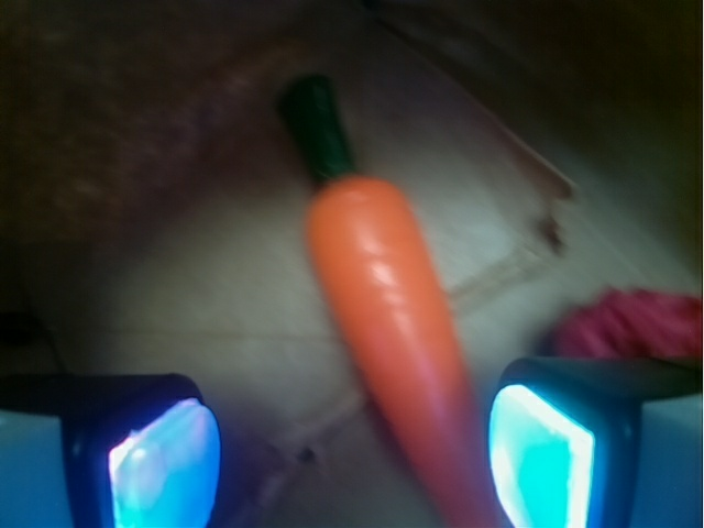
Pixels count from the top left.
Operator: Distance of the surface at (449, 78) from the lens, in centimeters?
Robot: 11.1 centimeters
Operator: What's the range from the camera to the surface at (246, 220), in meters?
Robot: 0.114 meters
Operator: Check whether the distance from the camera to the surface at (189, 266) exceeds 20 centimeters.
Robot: No
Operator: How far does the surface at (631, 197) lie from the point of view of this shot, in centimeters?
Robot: 10.2 centimeters
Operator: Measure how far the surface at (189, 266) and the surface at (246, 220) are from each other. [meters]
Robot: 0.023 meters
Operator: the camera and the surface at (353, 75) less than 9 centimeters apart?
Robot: No
